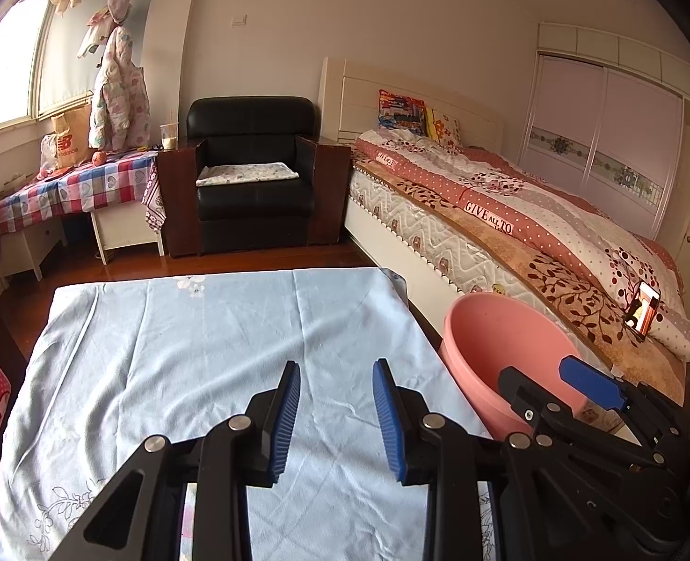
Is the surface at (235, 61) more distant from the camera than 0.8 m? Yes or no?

Yes.

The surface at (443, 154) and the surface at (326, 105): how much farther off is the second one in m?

0.44 m.

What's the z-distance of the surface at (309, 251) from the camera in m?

1.49 m.

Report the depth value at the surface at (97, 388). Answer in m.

0.20 m.

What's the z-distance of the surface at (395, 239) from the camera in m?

1.12 m.

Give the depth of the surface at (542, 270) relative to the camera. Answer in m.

0.57 m.

